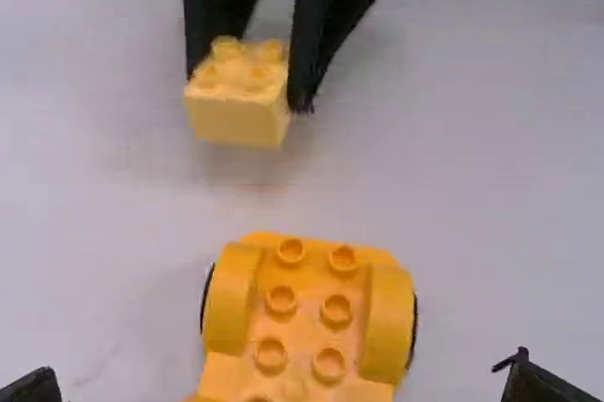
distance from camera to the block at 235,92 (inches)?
5.8 in.
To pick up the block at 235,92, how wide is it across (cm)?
3.4 cm.
